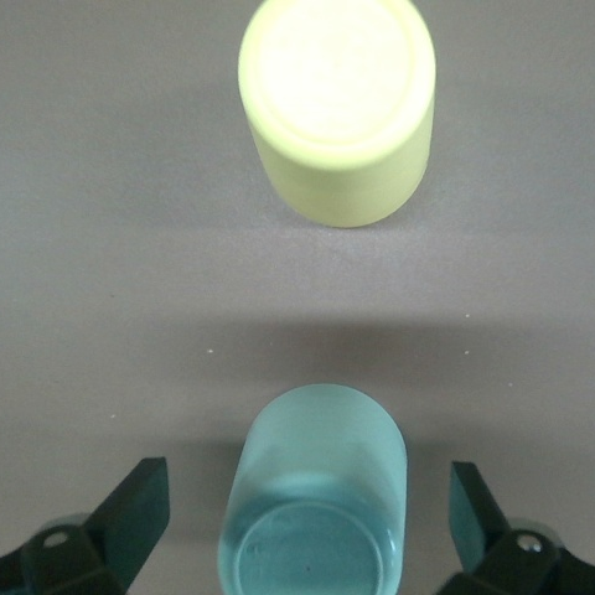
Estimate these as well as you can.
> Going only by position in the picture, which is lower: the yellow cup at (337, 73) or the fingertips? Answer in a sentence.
In the picture, the fingertips appear lower than the yellow cup at (337, 73).
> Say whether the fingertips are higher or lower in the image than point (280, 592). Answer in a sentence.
The fingertips are higher in the image.
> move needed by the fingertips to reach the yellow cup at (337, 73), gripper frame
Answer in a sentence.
I can touch the yellow cup at (337, 73) with my fingertips by moving 0.9 centimeters right, 12.5 centimeters up and 1.7 centimeters back.
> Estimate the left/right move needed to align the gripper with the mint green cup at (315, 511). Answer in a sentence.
The left/right gap between the gripper fingers and the mint green cup at (315, 511) measures 0.2 centimeters right.
